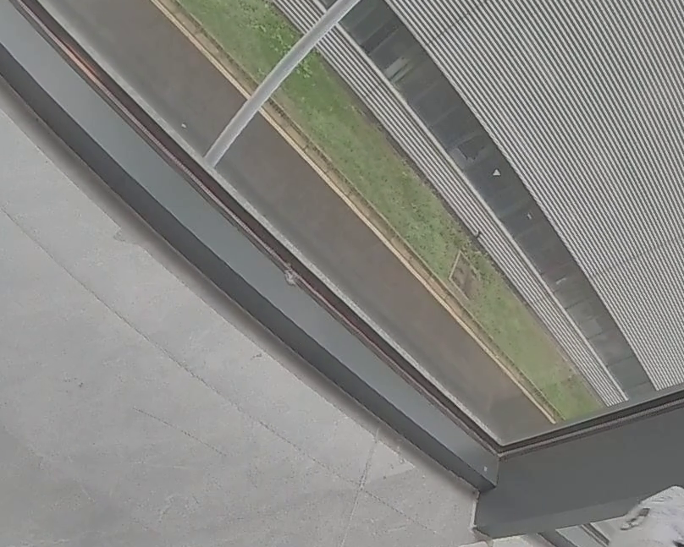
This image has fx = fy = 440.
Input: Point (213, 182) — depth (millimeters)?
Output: 637 mm.
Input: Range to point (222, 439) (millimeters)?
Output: 523 mm.
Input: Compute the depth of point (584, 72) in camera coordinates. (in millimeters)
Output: 404 mm.
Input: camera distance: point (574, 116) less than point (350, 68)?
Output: Yes.
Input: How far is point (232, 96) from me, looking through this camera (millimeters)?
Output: 601 mm.
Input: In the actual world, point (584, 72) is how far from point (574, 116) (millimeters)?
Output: 49 mm.
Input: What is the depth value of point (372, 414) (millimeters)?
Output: 685 mm.
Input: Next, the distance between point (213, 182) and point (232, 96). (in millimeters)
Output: 115 mm.
